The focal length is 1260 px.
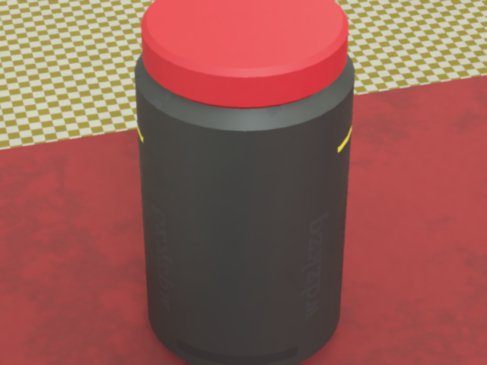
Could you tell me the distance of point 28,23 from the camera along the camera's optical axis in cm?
249.6

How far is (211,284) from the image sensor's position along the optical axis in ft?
1.447

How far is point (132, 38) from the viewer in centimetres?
244.7

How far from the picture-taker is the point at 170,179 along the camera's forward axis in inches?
16.69

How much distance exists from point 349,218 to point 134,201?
95 mm

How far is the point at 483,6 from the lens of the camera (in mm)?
2554

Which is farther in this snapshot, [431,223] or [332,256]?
[431,223]

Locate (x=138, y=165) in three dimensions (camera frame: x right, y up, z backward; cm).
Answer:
(-4.9, 0.8, -58.2)

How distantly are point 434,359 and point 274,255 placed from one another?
88 mm

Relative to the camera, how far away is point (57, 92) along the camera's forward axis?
2.289 metres

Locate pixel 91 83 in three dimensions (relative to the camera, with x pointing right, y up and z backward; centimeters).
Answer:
(-27.8, 18.2, -231.4)

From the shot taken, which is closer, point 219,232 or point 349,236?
point 219,232

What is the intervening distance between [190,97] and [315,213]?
63 millimetres

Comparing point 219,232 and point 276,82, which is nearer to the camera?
point 276,82

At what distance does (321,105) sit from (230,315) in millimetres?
87

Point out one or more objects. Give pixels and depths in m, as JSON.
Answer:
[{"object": "jar", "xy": [244, 176], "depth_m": 0.411}]

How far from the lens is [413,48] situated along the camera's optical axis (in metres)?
2.418

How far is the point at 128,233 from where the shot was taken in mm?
542
